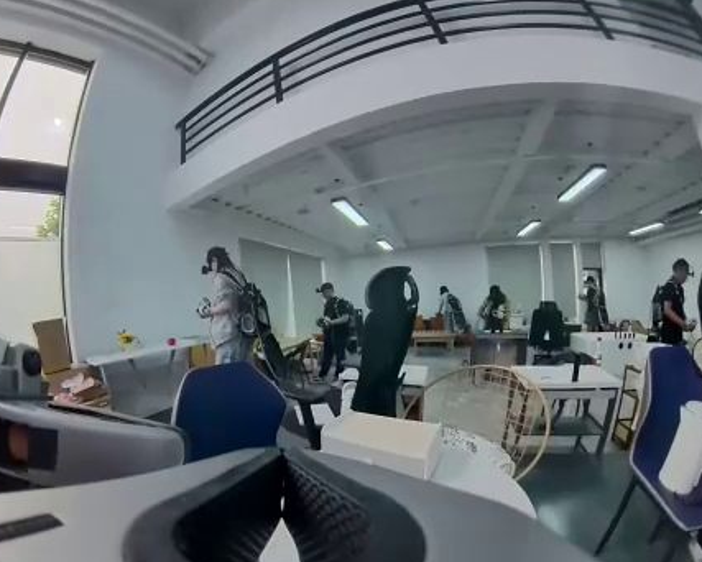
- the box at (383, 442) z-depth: 45.0 centimetres
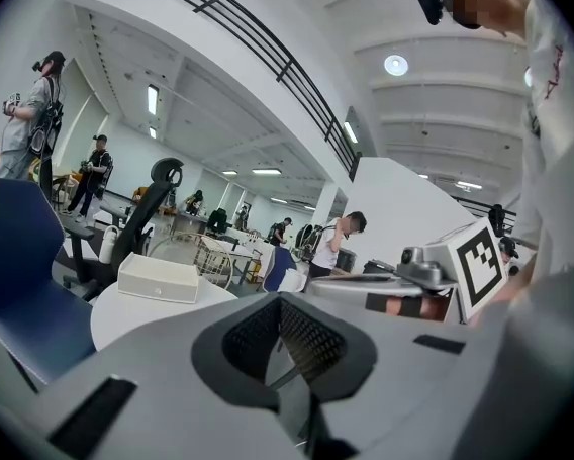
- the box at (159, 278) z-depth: 36.1 centimetres
